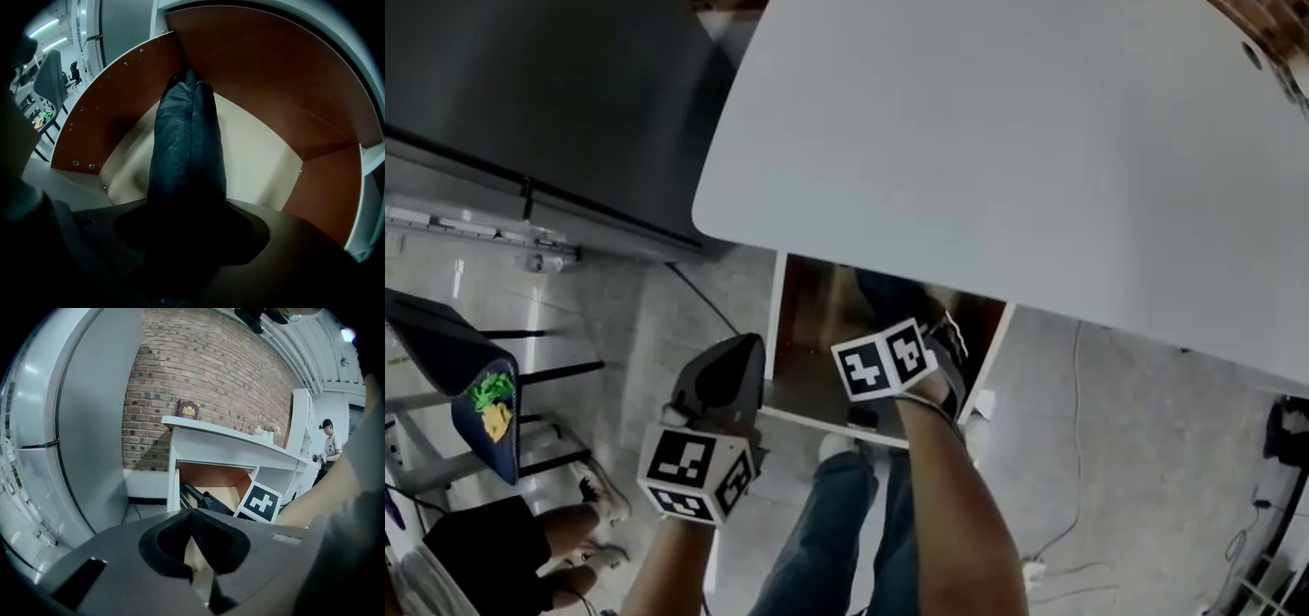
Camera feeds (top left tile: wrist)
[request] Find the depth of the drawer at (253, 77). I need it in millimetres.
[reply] 79 mm from the camera.
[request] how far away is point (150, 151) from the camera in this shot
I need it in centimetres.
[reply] Its depth is about 13.4 cm.
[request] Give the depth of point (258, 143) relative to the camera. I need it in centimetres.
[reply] 11.6 cm from the camera.
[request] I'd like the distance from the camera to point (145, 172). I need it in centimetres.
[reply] It's about 12.5 cm away.
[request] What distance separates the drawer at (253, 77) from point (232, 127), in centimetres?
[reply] 7.3 cm or so.
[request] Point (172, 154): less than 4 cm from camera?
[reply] no
